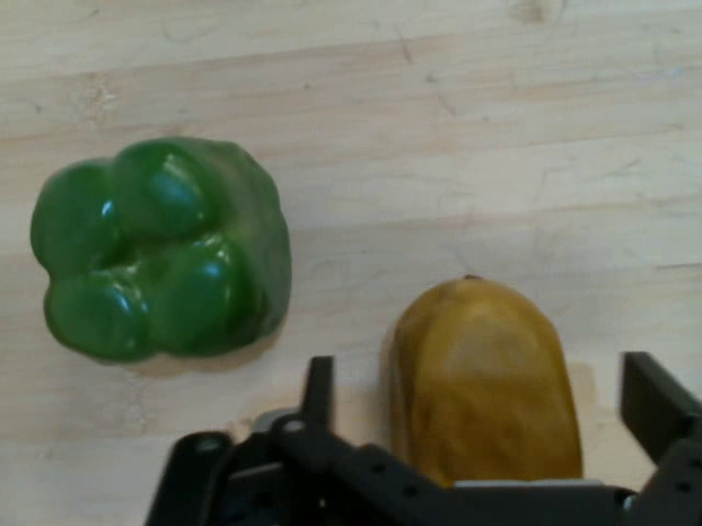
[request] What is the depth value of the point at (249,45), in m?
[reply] Approximately 0.274 meters
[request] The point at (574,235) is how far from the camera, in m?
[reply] Approximately 0.243 meters
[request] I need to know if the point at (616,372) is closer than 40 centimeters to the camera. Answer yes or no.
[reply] Yes
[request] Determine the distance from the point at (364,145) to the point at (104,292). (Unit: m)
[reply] Approximately 0.119 meters
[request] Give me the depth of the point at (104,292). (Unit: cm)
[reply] Approximately 18.1 centimeters
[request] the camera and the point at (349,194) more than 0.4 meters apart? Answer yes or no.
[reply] No
